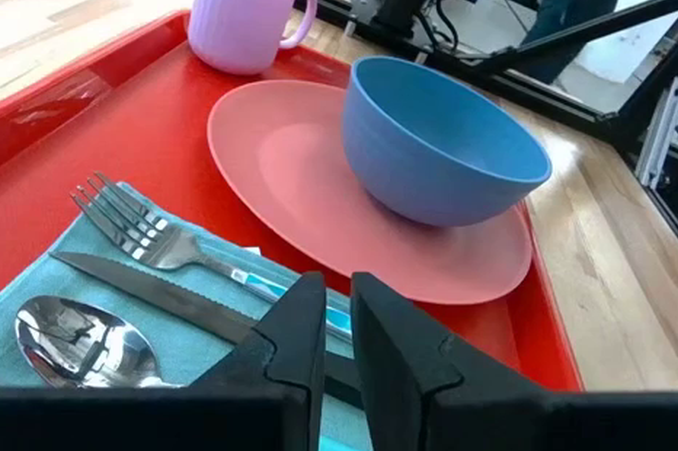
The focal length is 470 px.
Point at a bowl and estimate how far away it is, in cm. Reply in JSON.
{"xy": [447, 159], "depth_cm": 24.9}
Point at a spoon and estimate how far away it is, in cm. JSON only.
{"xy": [85, 348], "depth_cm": 17.9}
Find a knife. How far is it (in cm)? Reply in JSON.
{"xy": [217, 319], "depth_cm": 20.6}
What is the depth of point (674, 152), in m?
0.684
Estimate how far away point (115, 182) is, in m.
0.276
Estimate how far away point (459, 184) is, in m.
0.262
